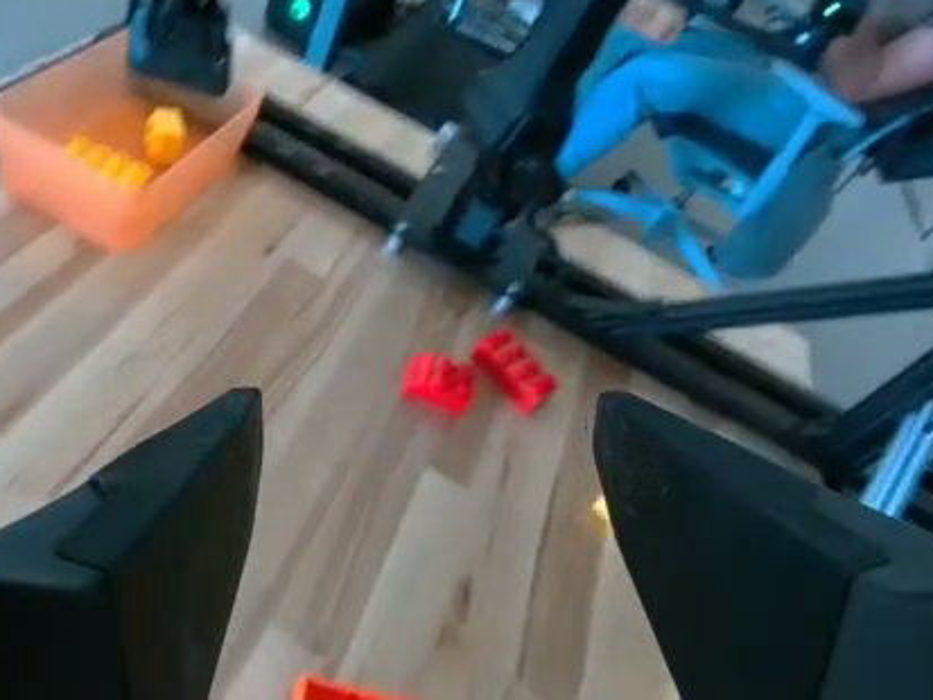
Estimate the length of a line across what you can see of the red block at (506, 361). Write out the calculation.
Real size ~ 6.4 cm
Edges: (483, 338), (544, 399)
Size in the image = sqrt((544 - 483)**2 + (399 - 338)**2) = 86 px
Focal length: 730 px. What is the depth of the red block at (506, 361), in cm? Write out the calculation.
Distance = focal length * real size / size in the image = 730 * 6.4 / 86 = 54.3 cm
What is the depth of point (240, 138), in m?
0.603
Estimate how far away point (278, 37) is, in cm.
251.0
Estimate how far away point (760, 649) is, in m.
0.070
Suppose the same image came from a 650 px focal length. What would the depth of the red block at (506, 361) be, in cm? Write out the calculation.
Distance = focal length * real size / size in the image = 650 * 6.4 / 86 = 48.4 cm
